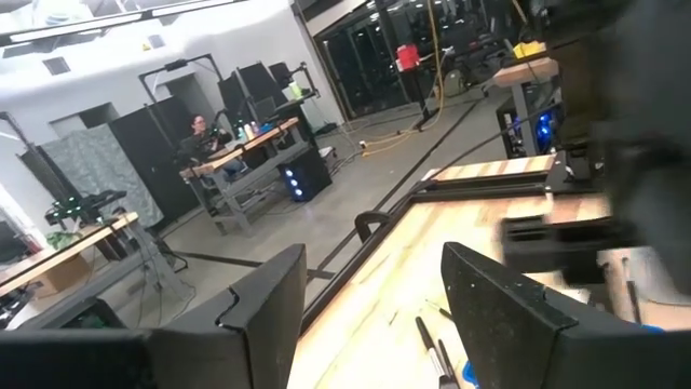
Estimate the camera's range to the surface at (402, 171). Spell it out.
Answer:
Twelve feet
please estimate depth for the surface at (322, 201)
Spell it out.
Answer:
Thirteen feet
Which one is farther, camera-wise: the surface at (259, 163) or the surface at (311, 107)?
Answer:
The surface at (311, 107)
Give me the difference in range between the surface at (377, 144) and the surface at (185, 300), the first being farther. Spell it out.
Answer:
Seven feet
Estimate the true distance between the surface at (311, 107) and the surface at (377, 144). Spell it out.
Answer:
Five feet
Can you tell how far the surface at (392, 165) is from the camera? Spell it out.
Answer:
Thirteen feet
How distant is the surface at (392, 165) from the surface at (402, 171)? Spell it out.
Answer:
One foot
